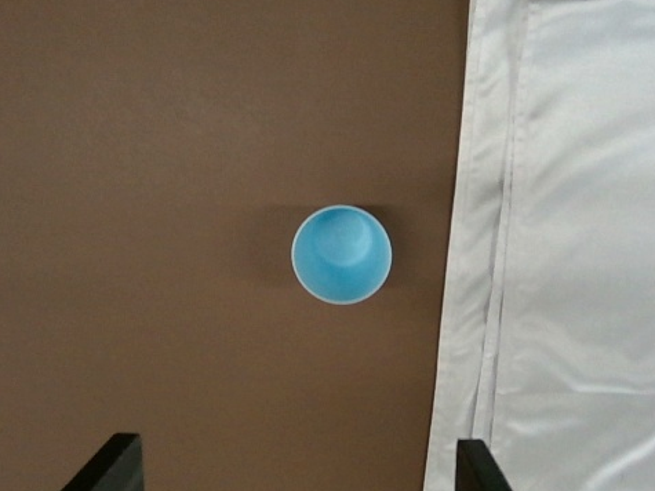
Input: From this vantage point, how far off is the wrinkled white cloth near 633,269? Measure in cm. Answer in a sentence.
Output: Relative to the camera, the wrinkled white cloth near 633,269 sits at a depth of 48.7cm.
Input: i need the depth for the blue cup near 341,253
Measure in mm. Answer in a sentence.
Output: Relative to the camera, the blue cup near 341,253 sits at a depth of 484mm.
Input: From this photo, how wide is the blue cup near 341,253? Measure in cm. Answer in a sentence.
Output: The real-world width of the blue cup near 341,253 is close to 8.5cm.
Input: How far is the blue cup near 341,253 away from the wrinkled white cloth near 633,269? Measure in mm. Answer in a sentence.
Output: The blue cup near 341,253 and the wrinkled white cloth near 633,269 sit about 269mm from each other.
